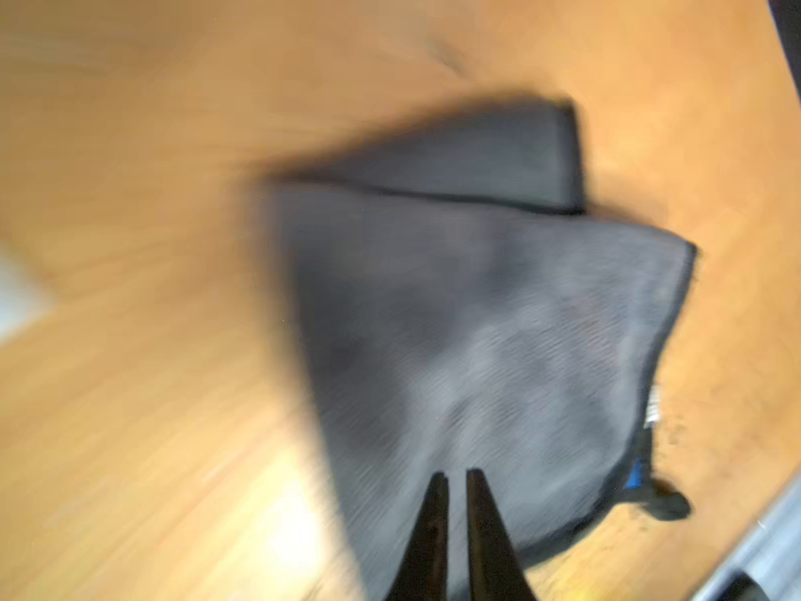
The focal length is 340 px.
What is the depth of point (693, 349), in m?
0.184
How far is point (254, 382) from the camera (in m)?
0.127
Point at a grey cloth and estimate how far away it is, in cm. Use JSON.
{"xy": [481, 311], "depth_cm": 13.4}
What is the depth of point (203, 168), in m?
0.114
